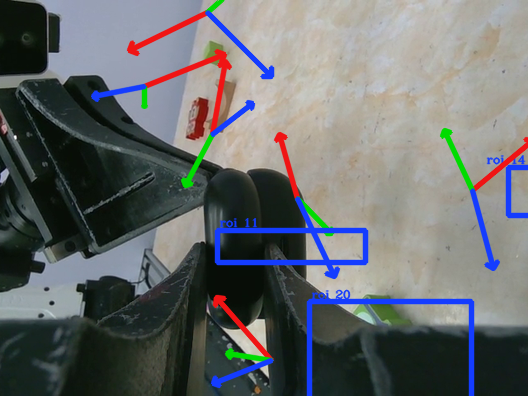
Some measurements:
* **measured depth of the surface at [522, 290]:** 17.3 cm
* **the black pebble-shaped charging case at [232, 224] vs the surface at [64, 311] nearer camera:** The black pebble-shaped charging case at [232, 224]
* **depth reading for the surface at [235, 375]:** 38.4 cm
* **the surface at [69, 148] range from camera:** 18.8 cm
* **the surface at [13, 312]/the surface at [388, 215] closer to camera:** The surface at [388, 215]
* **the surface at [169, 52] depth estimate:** 82.9 cm
